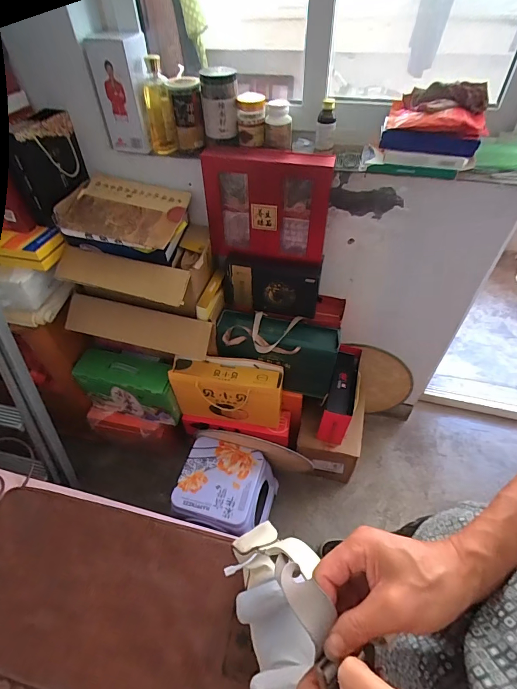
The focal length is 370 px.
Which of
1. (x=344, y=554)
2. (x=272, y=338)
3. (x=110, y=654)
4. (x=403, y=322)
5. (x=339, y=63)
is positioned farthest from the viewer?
(x=339, y=63)

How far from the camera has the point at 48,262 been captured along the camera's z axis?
0.960m

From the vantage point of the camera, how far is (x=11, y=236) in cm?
99.5

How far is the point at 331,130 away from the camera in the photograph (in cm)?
90.1

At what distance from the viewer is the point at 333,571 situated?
12.45 inches

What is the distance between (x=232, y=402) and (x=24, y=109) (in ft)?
3.186

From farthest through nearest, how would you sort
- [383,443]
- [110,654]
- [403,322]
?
[383,443] → [403,322] → [110,654]

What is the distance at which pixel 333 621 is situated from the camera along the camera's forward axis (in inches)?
11.93

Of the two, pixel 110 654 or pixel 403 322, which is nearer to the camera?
pixel 110 654

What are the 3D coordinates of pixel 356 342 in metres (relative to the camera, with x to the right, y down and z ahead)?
(0.351, -0.007, 1.314)

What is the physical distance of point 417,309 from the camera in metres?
1.175

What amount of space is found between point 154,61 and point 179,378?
829 millimetres

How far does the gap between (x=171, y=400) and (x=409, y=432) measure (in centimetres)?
101.0

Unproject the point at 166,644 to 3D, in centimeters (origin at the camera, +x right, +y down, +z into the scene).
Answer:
(-15.8, 51.9, 63.5)

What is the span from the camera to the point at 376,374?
55.34 inches

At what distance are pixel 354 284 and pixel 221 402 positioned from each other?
56.5 cm

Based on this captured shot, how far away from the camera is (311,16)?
0.918 meters

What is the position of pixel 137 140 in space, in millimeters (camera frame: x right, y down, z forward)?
(-318, -535, 961)

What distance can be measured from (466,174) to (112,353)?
1152mm

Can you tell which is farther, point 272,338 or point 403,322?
point 403,322

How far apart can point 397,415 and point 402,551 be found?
139.9cm

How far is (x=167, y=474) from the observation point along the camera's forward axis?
144.3 cm

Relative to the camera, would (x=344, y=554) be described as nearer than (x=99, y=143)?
Yes
